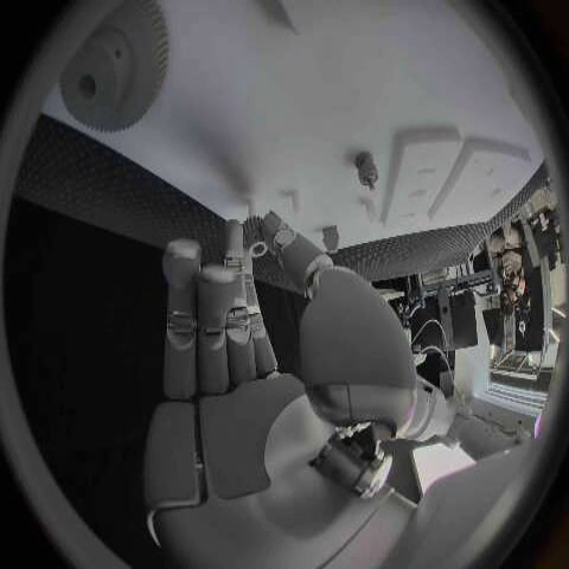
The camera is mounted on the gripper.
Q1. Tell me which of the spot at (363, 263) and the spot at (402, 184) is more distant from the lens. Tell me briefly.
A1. Looks like the spot at (363, 263).

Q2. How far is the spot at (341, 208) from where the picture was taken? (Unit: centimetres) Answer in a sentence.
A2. That's 15.1cm.

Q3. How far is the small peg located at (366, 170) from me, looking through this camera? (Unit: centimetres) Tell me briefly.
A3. About 8.8cm from the camera.

